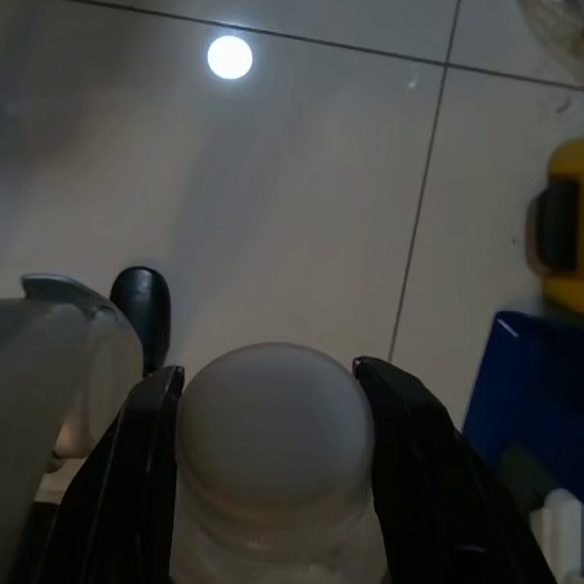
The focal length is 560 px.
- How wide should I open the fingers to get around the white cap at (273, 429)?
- 3.1 centimetres.
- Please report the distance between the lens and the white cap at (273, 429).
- 8.9 centimetres.
